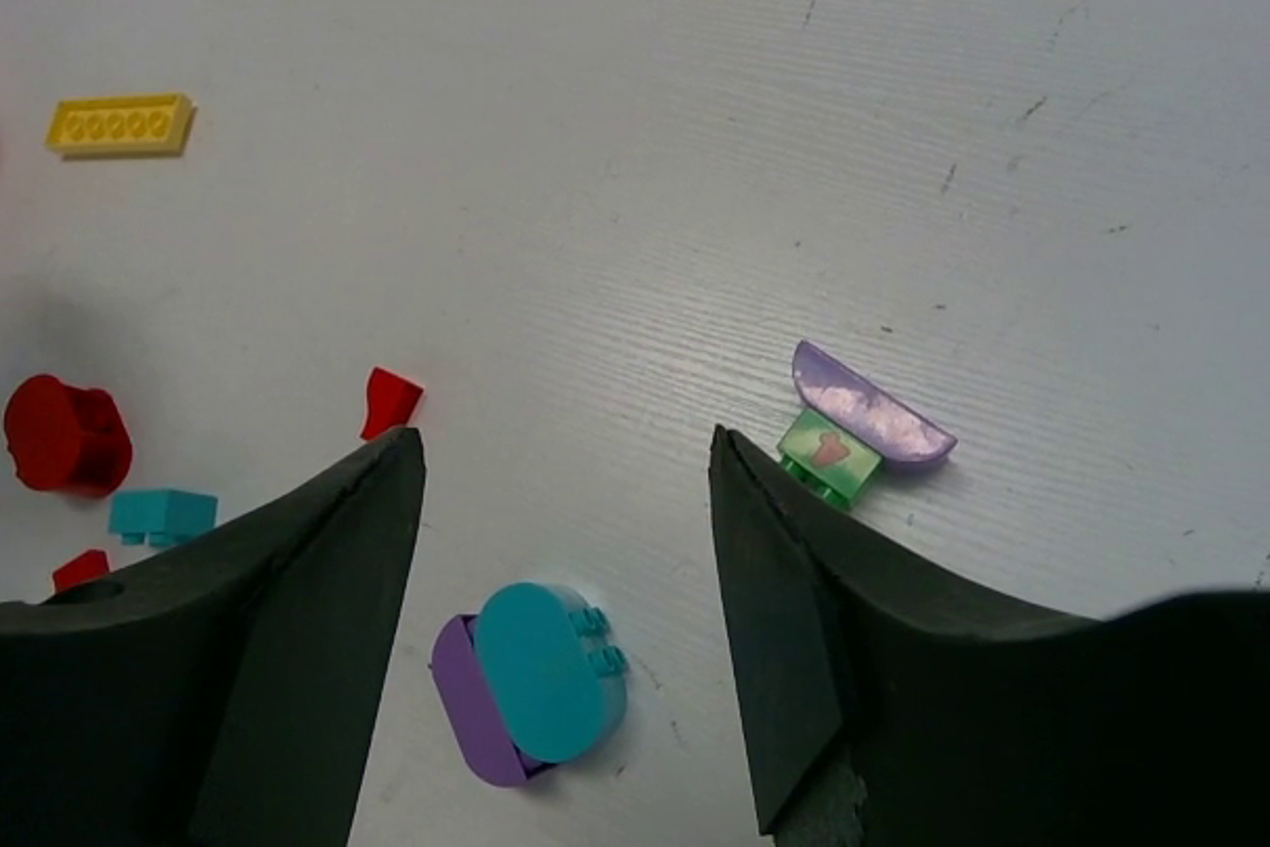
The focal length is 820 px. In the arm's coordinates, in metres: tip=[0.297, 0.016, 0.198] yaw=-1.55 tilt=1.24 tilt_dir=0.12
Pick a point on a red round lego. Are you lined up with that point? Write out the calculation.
Red round lego: pixel (70, 447)
Spot straight below the gripper: (719, 553)
Offset right in the picture: about -0.303 m
Offset up in the picture: about 0.051 m
Picture right, in the arm's axes = (cos(yaw), sin(yaw)) = (cos(-1.55), sin(-1.55)) = (0.021, -1.000)
Picture up, in the arm's axes = (-sin(yaw), cos(yaw)) = (1.000, 0.021)
Move = offset right * picture right + offset up * picture up = -0.303 * (0.021, -1.000) + 0.051 * (1.000, 0.021) = (0.045, 0.304) m
New position = tip + move = (0.297, 0.016) + (0.045, 0.304) = (0.342, 0.320) m
Distance to move = sqrt(0.045^2 + 0.304^2) = 0.307 m
Lined up (within 0.02 m)? 0.307 >= 0.02, so no
